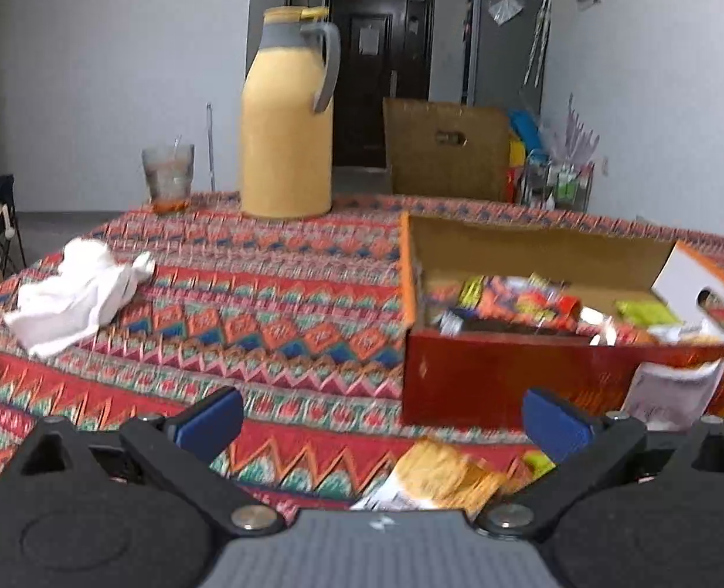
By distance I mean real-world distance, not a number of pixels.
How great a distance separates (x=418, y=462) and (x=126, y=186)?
3.280 meters

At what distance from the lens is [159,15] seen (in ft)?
7.413

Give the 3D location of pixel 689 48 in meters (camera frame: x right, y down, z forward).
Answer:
(1.109, -0.840, 1.005)

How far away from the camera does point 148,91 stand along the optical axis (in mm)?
2507

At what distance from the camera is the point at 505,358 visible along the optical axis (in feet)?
0.746

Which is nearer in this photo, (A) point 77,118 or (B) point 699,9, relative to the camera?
(B) point 699,9

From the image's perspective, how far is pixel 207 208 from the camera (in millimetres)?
666

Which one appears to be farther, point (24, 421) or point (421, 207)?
point (421, 207)

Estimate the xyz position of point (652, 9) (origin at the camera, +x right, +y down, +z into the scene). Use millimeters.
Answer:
(1144, -1135, 1176)

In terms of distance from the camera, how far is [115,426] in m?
0.238

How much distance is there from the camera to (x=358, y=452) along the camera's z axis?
0.783 ft

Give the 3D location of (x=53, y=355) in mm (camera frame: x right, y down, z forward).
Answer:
(-255, 52, 293)

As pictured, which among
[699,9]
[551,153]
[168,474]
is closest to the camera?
[168,474]

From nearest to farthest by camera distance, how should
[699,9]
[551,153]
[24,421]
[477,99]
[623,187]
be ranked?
1. [24,421]
2. [699,9]
3. [623,187]
4. [551,153]
5. [477,99]

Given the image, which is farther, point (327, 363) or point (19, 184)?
point (19, 184)

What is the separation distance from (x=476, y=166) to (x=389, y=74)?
3742 mm

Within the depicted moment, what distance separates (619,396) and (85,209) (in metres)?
3.662

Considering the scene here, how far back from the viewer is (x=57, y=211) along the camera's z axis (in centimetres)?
295.8

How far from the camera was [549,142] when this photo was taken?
2.576 meters

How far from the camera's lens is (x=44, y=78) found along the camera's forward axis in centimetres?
244.4

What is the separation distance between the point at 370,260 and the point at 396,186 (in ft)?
2.513

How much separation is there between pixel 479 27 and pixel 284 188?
2744mm

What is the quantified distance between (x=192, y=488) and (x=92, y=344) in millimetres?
316
